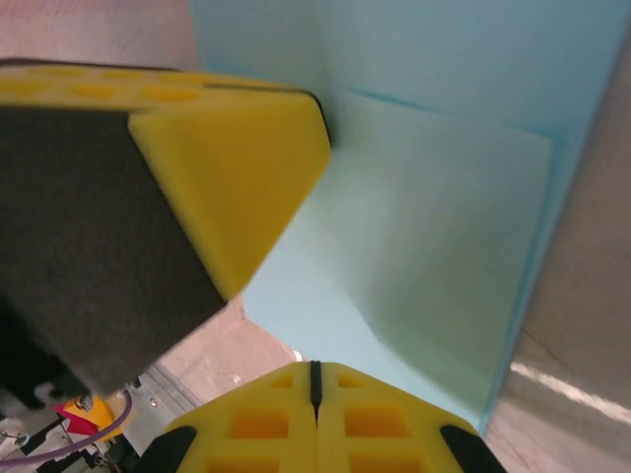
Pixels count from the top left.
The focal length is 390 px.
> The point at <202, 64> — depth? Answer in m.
0.107
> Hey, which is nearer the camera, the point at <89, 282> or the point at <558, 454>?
point at <89, 282>
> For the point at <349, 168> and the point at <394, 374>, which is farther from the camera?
point at <394, 374>
